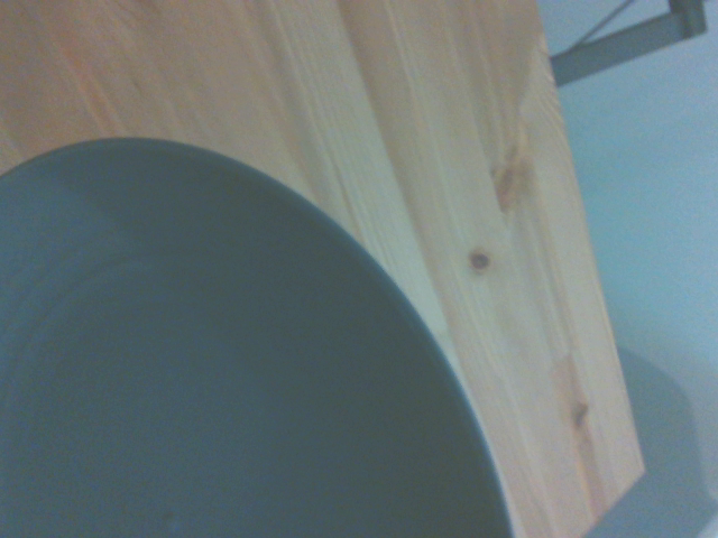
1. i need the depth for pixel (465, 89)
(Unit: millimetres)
469 millimetres
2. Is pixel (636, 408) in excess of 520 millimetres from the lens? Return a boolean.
true
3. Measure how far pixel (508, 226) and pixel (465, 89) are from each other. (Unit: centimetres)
10.6 centimetres
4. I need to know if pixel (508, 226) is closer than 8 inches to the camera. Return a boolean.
false
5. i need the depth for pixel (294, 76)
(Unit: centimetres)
39.7 centimetres
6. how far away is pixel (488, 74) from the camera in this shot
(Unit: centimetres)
48.0 centimetres
